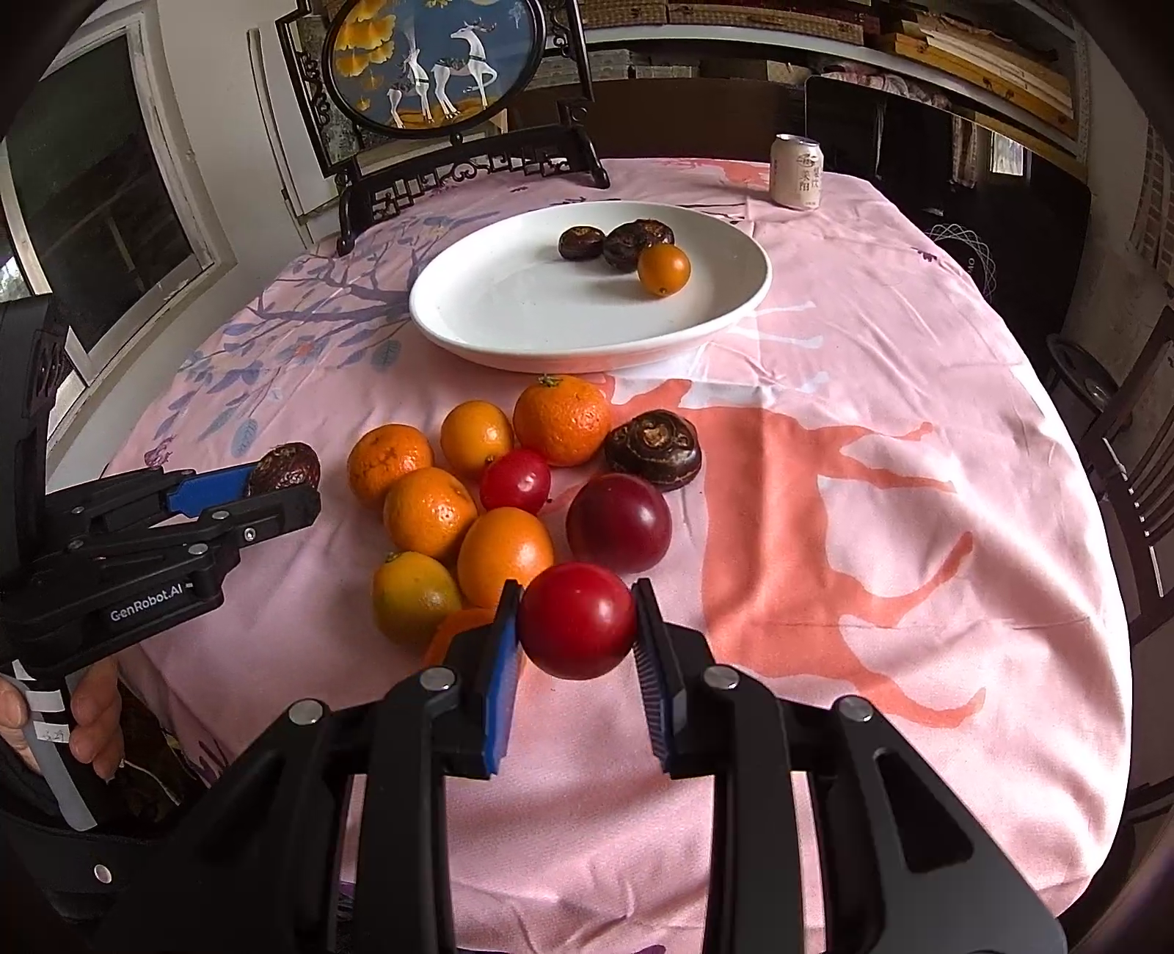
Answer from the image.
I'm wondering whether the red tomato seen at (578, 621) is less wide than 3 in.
Yes.
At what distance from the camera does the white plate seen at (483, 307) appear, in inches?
Its depth is about 12.3 in.
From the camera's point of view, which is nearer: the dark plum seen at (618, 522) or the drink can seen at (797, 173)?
It's the dark plum.
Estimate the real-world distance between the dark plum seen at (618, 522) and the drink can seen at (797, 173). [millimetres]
486 mm
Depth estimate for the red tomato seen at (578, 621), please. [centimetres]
Roughly 9.8 cm.
